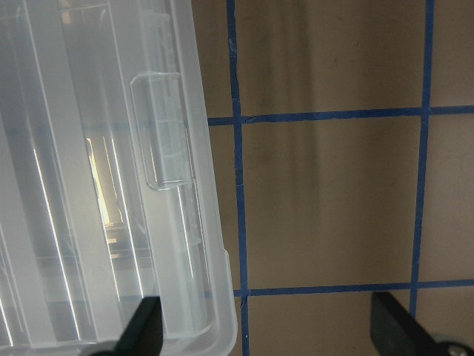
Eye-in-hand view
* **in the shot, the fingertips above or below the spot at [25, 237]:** Below.
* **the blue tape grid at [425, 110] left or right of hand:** Right.
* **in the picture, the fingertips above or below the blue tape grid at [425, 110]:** Below.
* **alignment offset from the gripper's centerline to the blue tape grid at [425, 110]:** Right by 22.1 centimetres, up by 11.1 centimetres.
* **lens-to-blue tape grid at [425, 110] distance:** 43.0 centimetres.
